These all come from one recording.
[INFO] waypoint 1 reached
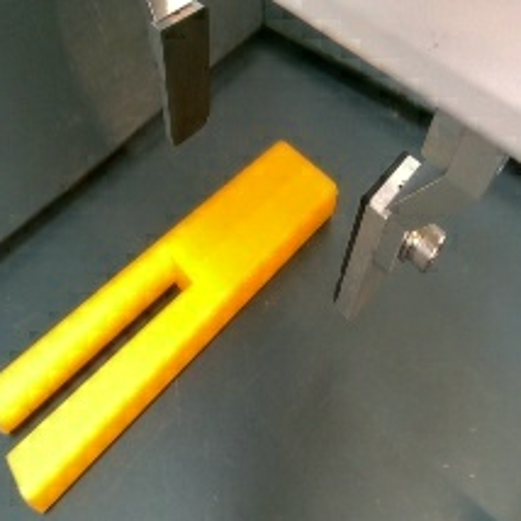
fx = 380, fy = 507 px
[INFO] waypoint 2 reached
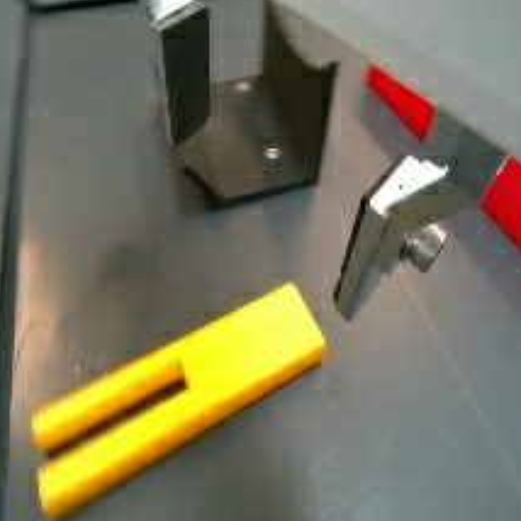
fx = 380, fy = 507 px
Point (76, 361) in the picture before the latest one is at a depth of 13.5 cm.
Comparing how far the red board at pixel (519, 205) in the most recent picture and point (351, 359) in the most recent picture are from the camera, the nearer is point (351, 359) in the most recent picture.
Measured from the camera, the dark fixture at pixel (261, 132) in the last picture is 31.8 cm away.
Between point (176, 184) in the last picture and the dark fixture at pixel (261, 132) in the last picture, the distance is 7.9 cm.
